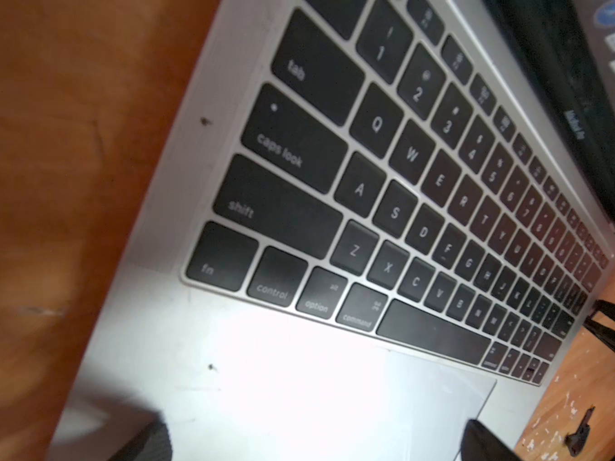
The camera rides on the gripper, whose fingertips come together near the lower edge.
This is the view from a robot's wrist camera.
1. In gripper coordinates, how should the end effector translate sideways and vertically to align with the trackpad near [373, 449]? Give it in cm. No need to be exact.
right 3 cm, then down 6 cm
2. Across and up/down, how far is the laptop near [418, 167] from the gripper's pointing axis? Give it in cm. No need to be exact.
right 4 cm, then up 7 cm
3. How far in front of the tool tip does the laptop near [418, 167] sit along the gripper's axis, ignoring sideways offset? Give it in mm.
approximately 53 mm
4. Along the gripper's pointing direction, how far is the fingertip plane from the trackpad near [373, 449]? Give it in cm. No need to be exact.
approximately 4 cm
